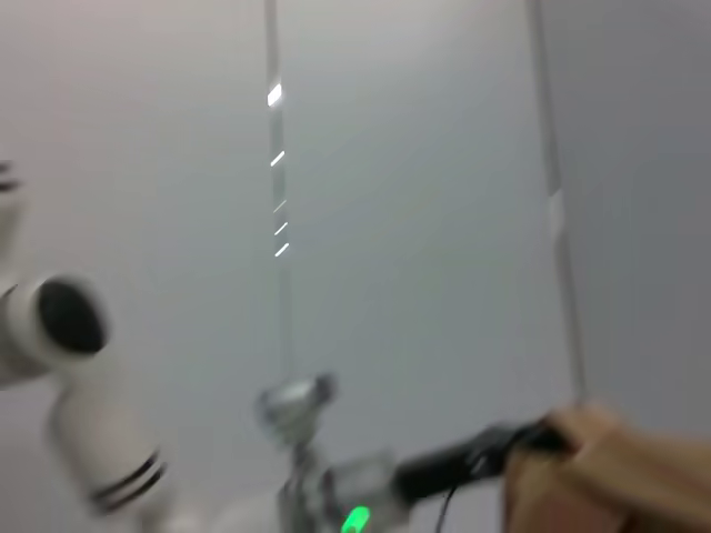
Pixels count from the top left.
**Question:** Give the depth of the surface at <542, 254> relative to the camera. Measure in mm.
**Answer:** I'd say 956 mm.

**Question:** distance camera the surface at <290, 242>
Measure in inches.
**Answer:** Somewhere near 35.3 in.

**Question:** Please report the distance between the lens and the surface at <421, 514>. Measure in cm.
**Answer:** Around 86.6 cm.

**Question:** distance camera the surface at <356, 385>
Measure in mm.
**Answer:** Its depth is about 881 mm.

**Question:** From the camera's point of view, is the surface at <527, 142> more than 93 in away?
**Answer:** No.

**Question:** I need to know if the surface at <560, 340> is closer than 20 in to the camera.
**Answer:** No.

